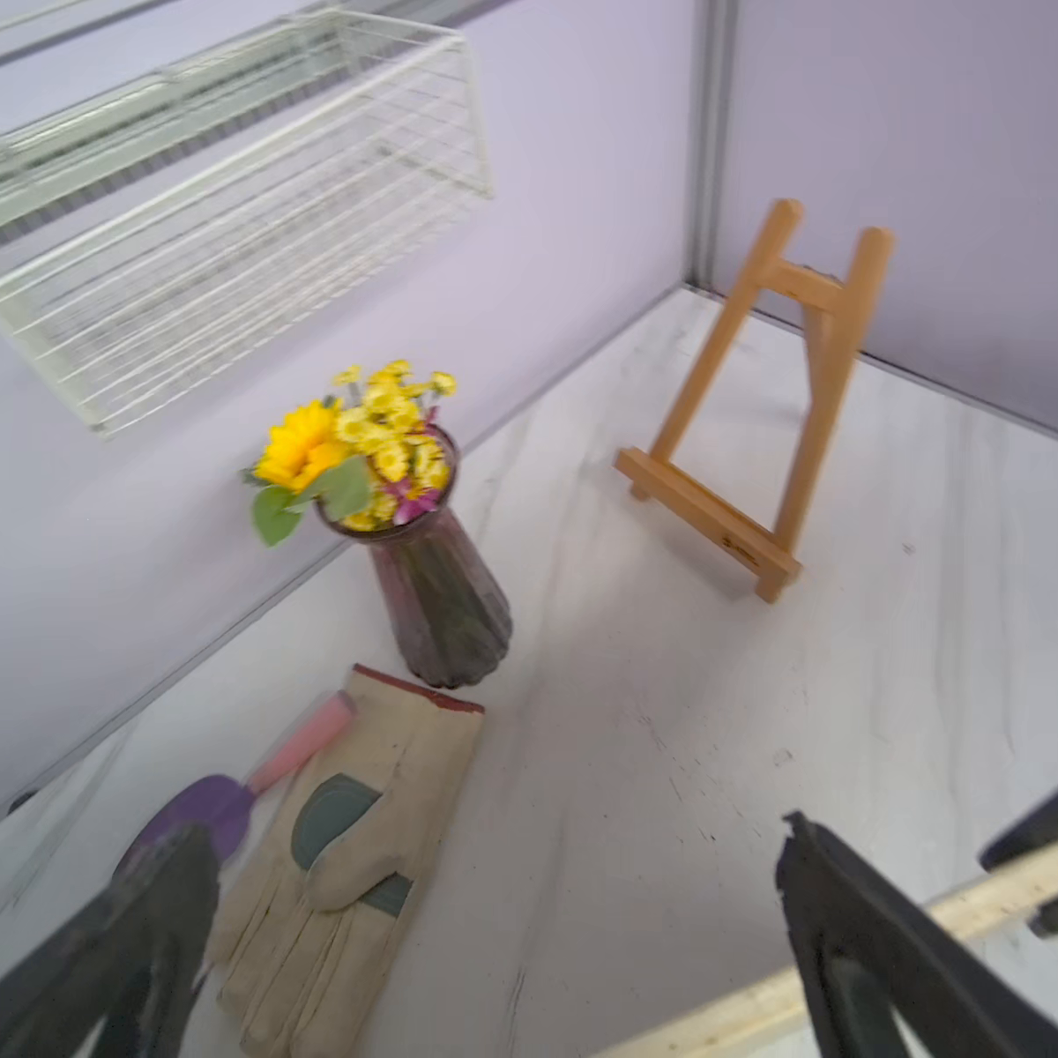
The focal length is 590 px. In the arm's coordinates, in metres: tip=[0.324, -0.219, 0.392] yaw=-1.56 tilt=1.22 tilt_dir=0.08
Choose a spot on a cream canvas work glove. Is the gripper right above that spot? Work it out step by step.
Cream canvas work glove: pixel (312, 916)
Going straight down, the gripper lands at: (610, 1037)
Offset right in the image ~ -0.202 m
Offset up in the image ~ 0.064 m
Image right, in the arm's axes = (cos(yaw), sin(yaw)) = (cos(-1.56), sin(-1.56)) = (0.011, -1.000)
Image up, in the arm's axes = (-sin(yaw), cos(yaw)) = (1.000, 0.011)
Move = offset right * image right + offset up * image up = -0.202 * (0.011, -1.000) + 0.064 * (1.000, 0.011) = (0.062, 0.203) m
Target = tip + move = (0.324, -0.219) + (0.062, 0.203) = (0.386, -0.016) m
Distance to move = sqrt(0.062**2 + 0.203**2) = 0.212 m
Lined up (within 0.02 m)? 0.212 >= 0.02, so no
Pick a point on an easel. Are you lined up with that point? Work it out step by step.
Easel: pixel (835, 302)
Going straight down, the gripper lands at: (610, 1037)
Offset right in the image ~ 0.210 m
Offset up in the image ~ 0.365 m
Image right, in the arm's axes = (cos(yaw), sin(yaw)) = (cos(-1.56), sin(-1.56)) = (0.011, -1.000)
Image up, in the arm's axes = (-sin(yaw), cos(yaw)) = (1.000, 0.011)
Move = offset right * image right + offset up * image up = 0.210 * (0.011, -1.000) + 0.365 * (1.000, 0.011) = (0.367, -0.206) m
Target = tip + move = (0.324, -0.219) + (0.367, -0.206) = (0.691, -0.425) m
Distance to move = sqrt(0.367**2 + (-0.206)**2) = 0.421 m
Lined up (within 0.02 m)? 0.421 >= 0.02, so no
